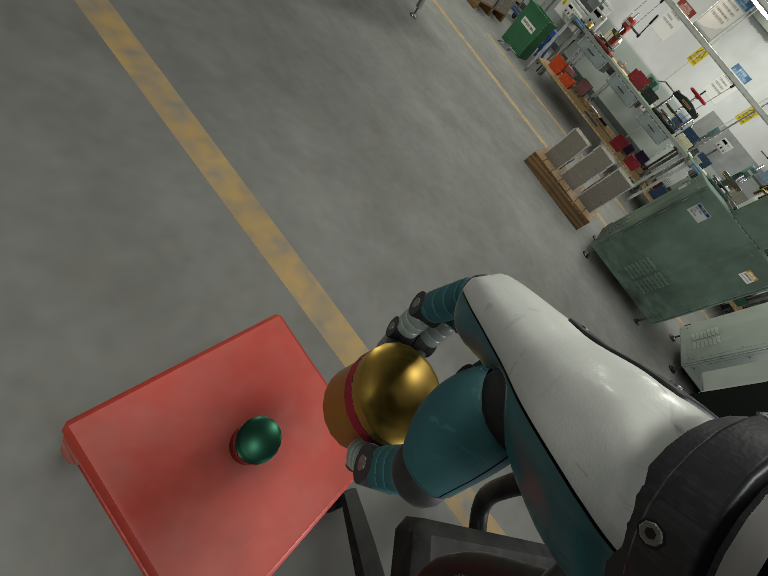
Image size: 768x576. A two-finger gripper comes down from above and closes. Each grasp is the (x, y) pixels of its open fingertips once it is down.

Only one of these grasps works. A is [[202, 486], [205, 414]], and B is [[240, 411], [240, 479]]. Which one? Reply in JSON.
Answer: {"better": "B", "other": "misses"}

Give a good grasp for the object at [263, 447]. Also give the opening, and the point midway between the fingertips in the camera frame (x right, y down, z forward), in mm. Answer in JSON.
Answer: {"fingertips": [[247, 412], [259, 472]], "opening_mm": 74, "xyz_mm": [-166, 196, 411]}

